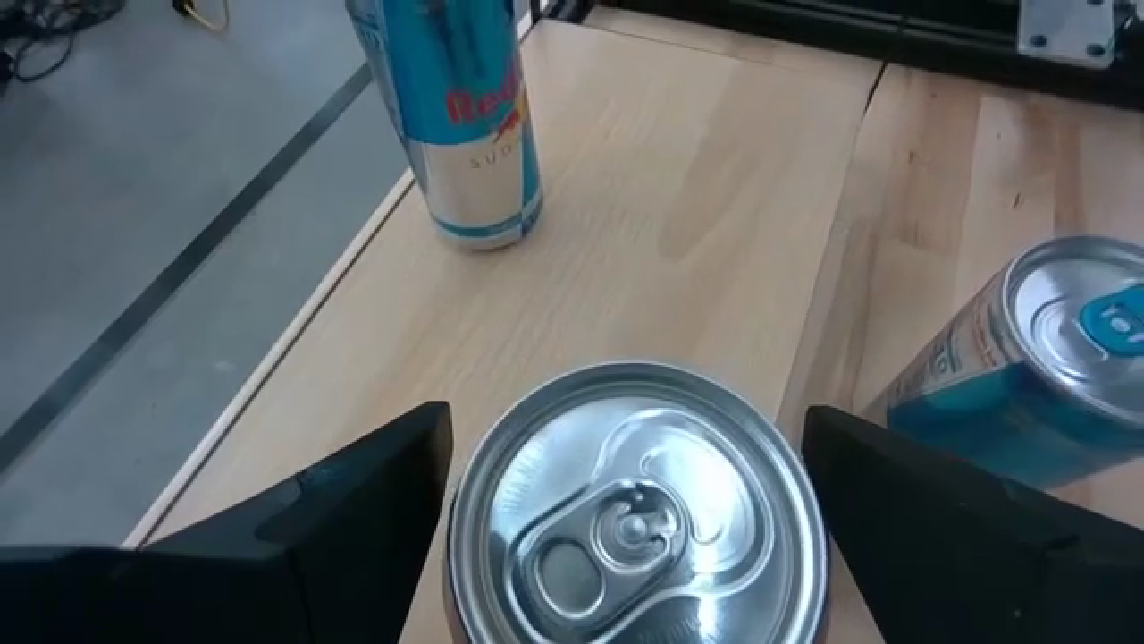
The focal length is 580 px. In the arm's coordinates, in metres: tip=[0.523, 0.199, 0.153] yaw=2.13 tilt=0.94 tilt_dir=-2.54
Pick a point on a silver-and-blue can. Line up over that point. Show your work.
Silver-and-blue can: pixel (1014, 394)
Going straight down, the gripper lands at: (630, 428)
Error right in the picture ~ 0.094 m
Error up in the picture ~ 0.018 m
Picture right, in the arm's axes = (cos(yaw), sin(yaw)) = (cos(2.13), sin(2.13)) = (-0.531, 0.848)
Picture up, in the arm's axes = (-sin(yaw), cos(yaw)) = (-0.848, -0.531)
Move = error right * picture right + error up * picture up = 0.094 * (-0.531, 0.848) + 0.018 * (-0.848, -0.531) = (-0.065, 0.070) m
Target = tip + move = (0.523, 0.199) + (-0.065, 0.070) = (0.458, 0.269) m
Length of the move = sqrt((-0.065)**2 + 0.070**2) = 0.096 m
Lined up before the move (within 0.02 m)? 0.096 >= 0.02, so no
